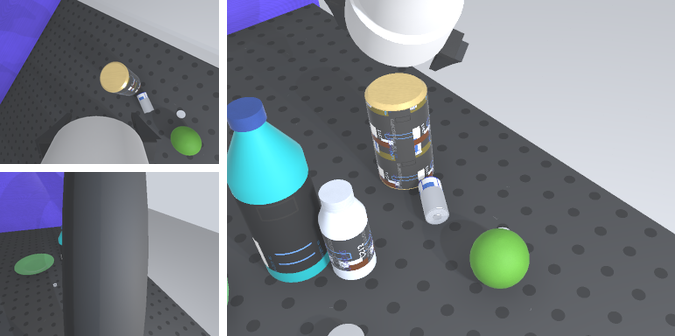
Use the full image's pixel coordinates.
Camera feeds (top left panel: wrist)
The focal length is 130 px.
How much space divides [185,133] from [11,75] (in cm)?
71.4

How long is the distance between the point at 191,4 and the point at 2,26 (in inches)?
58.44

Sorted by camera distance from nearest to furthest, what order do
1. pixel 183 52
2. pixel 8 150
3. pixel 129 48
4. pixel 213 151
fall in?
1. pixel 213 151
2. pixel 183 52
3. pixel 129 48
4. pixel 8 150

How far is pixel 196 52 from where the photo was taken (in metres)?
1.132

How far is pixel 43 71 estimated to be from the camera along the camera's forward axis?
1.780 ft

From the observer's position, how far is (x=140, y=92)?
0.356 m

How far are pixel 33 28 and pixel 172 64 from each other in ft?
1.875

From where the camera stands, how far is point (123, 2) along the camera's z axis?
1539 millimetres

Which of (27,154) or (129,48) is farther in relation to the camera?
(27,154)

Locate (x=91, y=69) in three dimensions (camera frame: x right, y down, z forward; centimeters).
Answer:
(-6.2, -4.3, 43.9)

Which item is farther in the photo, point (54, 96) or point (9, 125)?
point (9, 125)

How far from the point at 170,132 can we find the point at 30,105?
542mm

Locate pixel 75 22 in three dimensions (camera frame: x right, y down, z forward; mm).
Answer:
(-133, -238, 507)

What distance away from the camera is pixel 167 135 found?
1.022 ft

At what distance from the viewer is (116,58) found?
405 millimetres

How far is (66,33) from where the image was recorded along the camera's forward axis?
0.519m

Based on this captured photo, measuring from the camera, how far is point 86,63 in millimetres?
452
